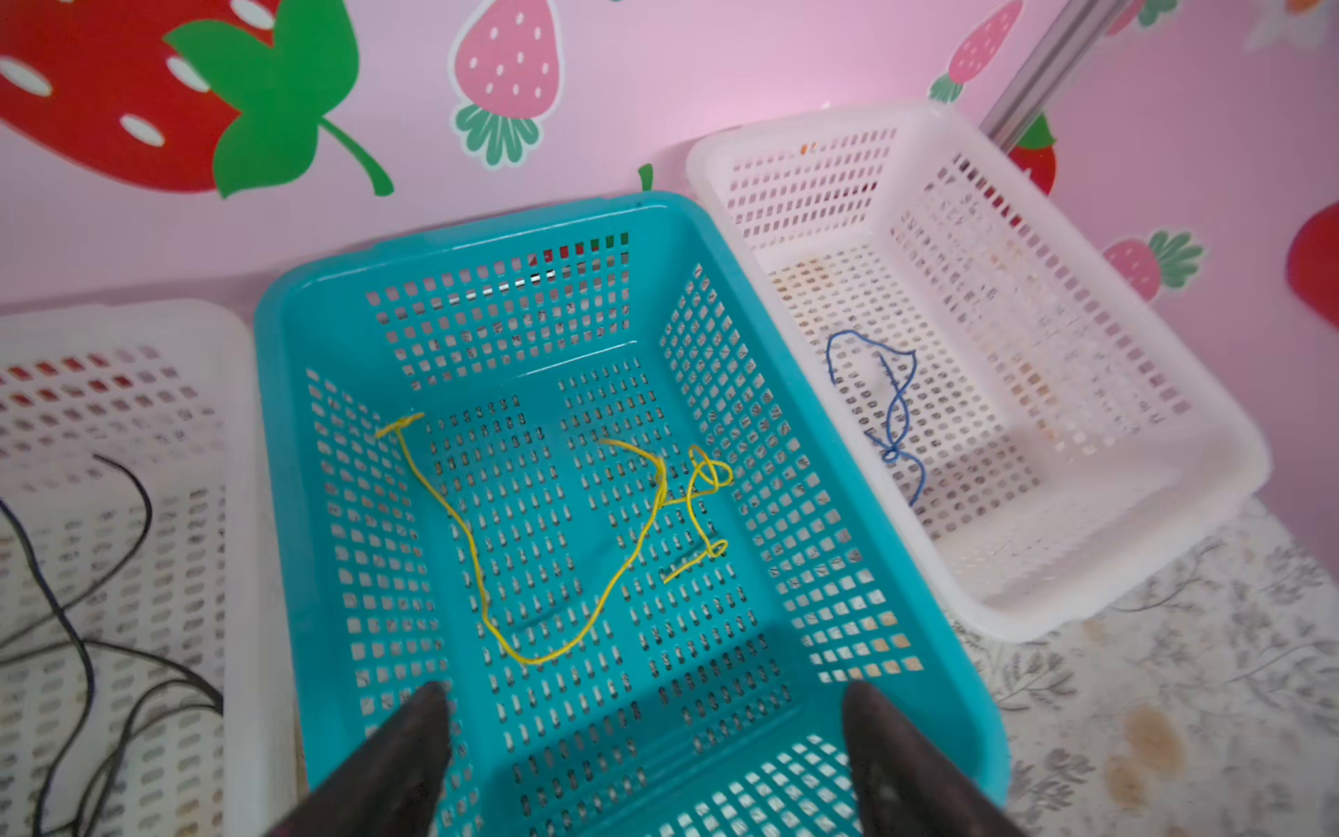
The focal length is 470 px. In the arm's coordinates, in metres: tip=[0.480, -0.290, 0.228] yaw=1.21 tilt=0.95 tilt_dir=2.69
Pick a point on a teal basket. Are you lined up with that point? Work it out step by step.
Teal basket: pixel (565, 326)
Going straight down, the gripper lands at: (601, 704)
Gap right in the image ≈ -0.037 m
Gap up in the image ≈ 0.228 m
Image right, in the arm's axes = (cos(yaw), sin(yaw)) = (cos(1.21), sin(1.21)) = (0.353, 0.936)
Image up, in the arm's axes = (-sin(yaw), cos(yaw)) = (-0.936, 0.353)
Move = gap right * image right + gap up * image up = -0.037 * (0.353, 0.936) + 0.228 * (-0.936, 0.353) = (-0.226, 0.046) m
Target = tip + move = (0.480, -0.290) + (-0.226, 0.046) = (0.254, -0.244) m
Distance to move = sqrt((-0.226)^2 + 0.046^2) = 0.231 m
Lined up (within 0.02 m)? 0.231 >= 0.02, so no
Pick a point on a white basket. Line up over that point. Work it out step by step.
White basket: pixel (1090, 451)
Going straight down, the gripper lands at: (601, 704)
Gap right in the image ≈ 0.362 m
Gap up in the image ≈ 0.154 m
Image right, in the arm's axes = (cos(yaw), sin(yaw)) = (cos(1.21), sin(1.21)) = (0.353, 0.936)
Image up, in the arm's axes = (-sin(yaw), cos(yaw)) = (-0.936, 0.353)
Move = gap right * image right + gap up * image up = 0.362 * (0.353, 0.936) + 0.154 * (-0.936, 0.353) = (-0.016, 0.393) m
Target = tip + move = (0.480, -0.290) + (-0.016, 0.393) = (0.464, 0.103) m
Distance to move = sqrt((-0.016)^2 + 0.393^2) = 0.393 m
Lined up to begin with (within 0.02 m)? 0.393 >= 0.02, so no
